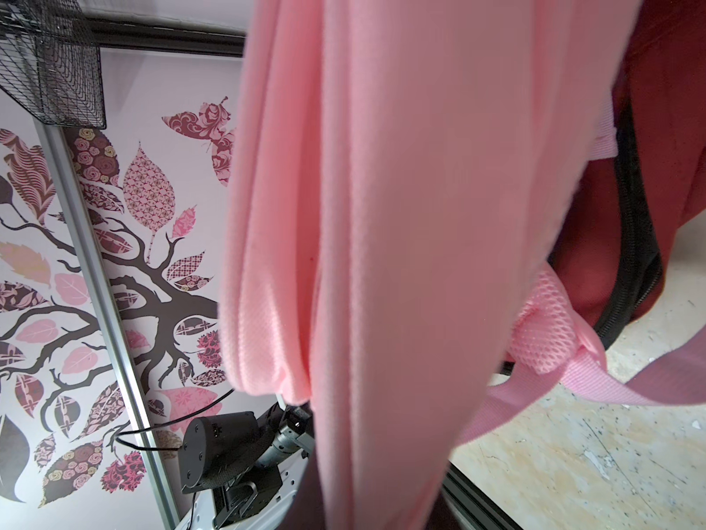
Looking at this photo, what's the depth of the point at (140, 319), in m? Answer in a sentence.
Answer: The z-distance from the camera to the point at (140, 319) is 0.66 m.
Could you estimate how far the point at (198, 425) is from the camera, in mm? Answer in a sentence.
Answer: From the lens, the point at (198, 425) is about 311 mm away.
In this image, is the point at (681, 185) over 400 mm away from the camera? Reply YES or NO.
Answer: NO
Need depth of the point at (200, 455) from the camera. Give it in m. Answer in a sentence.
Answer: The camera sees the point at (200, 455) at a depth of 0.30 m.
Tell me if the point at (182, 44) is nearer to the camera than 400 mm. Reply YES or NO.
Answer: NO
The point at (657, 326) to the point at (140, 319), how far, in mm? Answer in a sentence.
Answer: The estimated distance from the point at (140, 319) to the point at (657, 326) is 808 mm.
